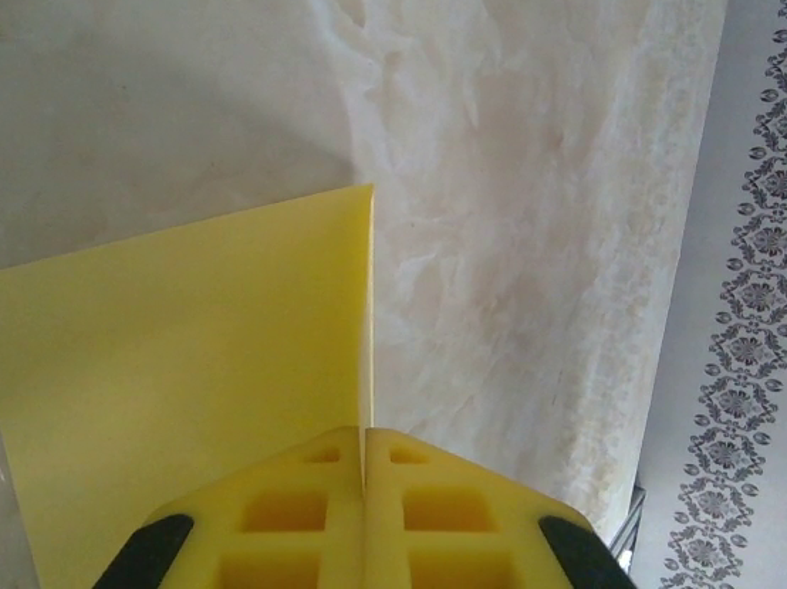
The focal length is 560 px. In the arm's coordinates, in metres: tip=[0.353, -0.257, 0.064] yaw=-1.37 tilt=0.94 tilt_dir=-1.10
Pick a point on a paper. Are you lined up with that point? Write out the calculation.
Paper: pixel (156, 362)
Spot straight below the gripper: (190, 377)
Error right in the picture ≈ -0.007 m
Error up in the picture ≈ 0.006 m
Picture right, in the arm's axes = (cos(yaw), sin(yaw)) = (cos(-1.37), sin(-1.37)) = (0.199, -0.980)
Picture up, in the arm's axes = (-sin(yaw), cos(yaw)) = (0.980, 0.199)
Move = error right × picture right + error up × picture up = -0.007 × (0.199, -0.980) + 0.006 × (0.980, 0.199) = (0.004, 0.008) m
Target = tip + move = (0.353, -0.257) + (0.004, 0.008) = (0.357, -0.249) m
Length of the move = √(0.004² + 0.008²) = 0.009 m
Lined up (within 0.02 m)? 0.009 < 0.02, so yes
